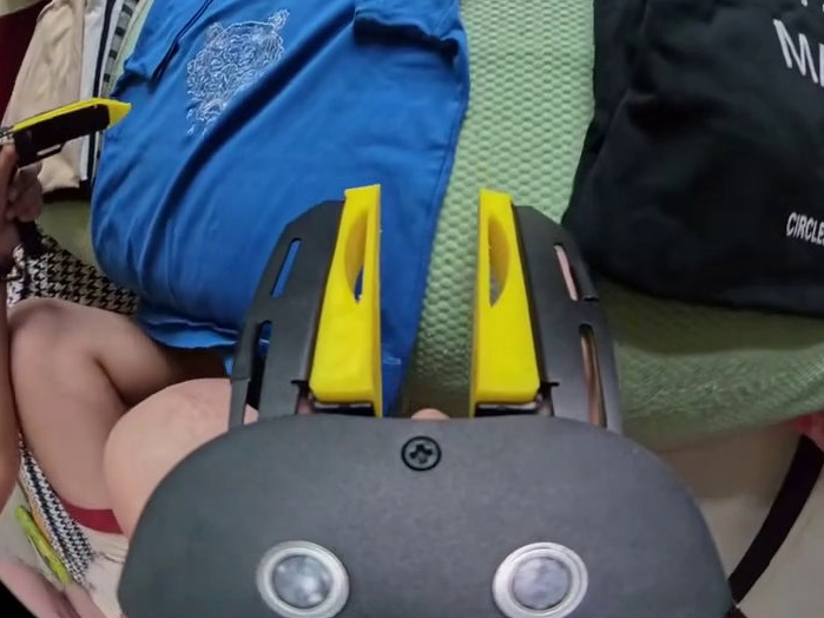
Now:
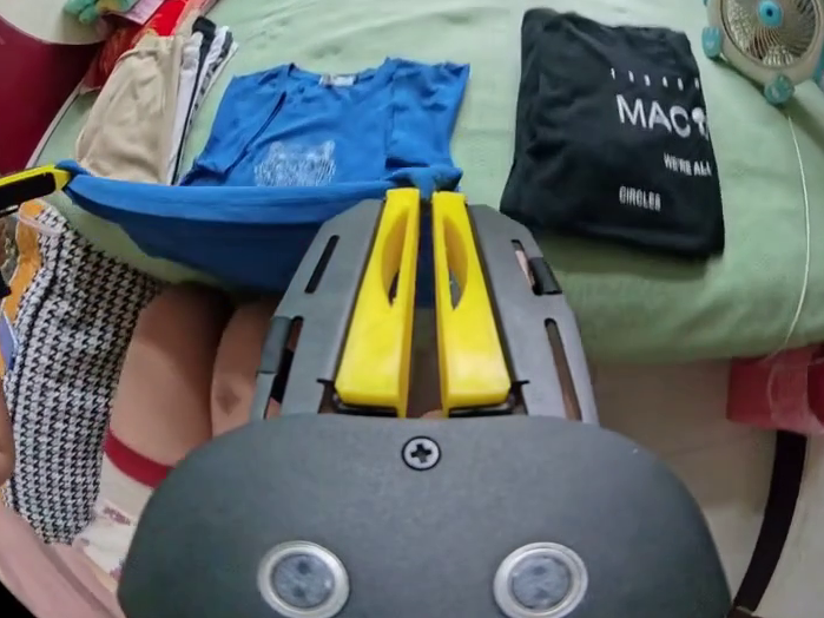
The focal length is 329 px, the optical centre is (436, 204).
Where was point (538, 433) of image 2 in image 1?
on the gripper
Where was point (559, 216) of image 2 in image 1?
[687, 276]
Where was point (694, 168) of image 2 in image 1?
out of view
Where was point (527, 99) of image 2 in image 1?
[616, 0]
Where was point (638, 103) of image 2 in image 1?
[802, 39]
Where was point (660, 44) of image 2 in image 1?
out of view
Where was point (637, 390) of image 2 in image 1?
hidden
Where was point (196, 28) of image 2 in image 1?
out of view
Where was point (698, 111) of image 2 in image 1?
out of view
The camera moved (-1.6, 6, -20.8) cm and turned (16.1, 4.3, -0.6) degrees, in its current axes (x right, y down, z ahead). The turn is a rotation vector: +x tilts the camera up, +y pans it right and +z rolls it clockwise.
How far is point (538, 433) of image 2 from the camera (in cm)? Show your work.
Match in image 1: it moves with the camera, so can't triangulate
Depth by eye ≈ 4.7 cm
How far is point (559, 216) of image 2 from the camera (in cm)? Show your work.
Match in image 1: (687, 276)
Lens distortion: too large to triangulate
Depth by eye ≈ 33.5 cm
